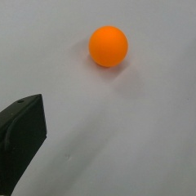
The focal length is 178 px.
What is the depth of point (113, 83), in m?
0.187
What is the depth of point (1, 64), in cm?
17.1
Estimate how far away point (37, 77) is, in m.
0.173
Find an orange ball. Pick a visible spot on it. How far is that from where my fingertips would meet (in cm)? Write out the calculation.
Where the fingertips would meet: pixel (129, 101), depth: about 11.2 cm
Orange ball: pixel (109, 46), depth: about 17.0 cm
Forward = object depth - fingertip depth = 17.0 - 11.2 = 5.8 cm
Right of the fingertips: about -1.4 cm
Down from the fingertips: about -5.2 cm
Total distance = sqrt(forward^2 + right^2 + down^2) = sqrt(5.8^2 + (-1.4)^2 + (-5.2)^2) = 7.9 cm
